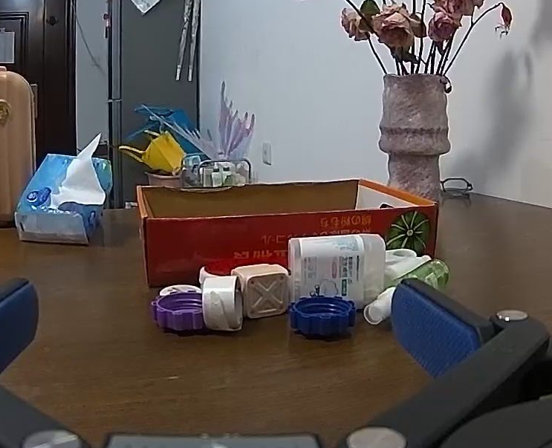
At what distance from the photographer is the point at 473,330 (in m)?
0.108

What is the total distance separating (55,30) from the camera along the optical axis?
4.568m

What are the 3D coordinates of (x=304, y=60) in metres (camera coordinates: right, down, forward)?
(0.108, -0.589, 1.960)

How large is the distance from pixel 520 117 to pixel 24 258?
91.1 centimetres

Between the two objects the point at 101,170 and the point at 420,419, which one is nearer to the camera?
the point at 420,419

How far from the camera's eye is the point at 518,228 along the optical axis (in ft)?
2.654

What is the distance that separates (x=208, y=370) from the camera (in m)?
0.382

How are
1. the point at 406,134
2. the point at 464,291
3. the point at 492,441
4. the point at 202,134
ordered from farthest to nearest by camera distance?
1. the point at 202,134
2. the point at 406,134
3. the point at 464,291
4. the point at 492,441

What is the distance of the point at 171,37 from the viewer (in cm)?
330.9

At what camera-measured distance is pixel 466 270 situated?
2.004 feet

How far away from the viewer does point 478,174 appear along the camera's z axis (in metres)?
1.154

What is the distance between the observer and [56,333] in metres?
0.424

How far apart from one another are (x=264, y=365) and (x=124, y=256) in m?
0.325

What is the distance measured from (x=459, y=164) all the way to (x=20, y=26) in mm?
4540

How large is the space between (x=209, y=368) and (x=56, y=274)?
27.7 cm

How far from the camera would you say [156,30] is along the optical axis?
128.62 inches

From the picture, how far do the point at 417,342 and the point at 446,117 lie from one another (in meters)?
0.942

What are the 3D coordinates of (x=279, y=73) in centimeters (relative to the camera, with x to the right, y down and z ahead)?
(2.0, -60.5, 219.8)

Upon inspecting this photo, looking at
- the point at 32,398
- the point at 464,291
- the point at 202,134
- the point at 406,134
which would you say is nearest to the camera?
the point at 32,398

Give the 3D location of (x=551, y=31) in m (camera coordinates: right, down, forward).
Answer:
(0.521, -0.334, 0.896)

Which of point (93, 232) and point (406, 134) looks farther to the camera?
point (406, 134)

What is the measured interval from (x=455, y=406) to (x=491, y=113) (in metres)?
1.134

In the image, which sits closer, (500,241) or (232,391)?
(232,391)
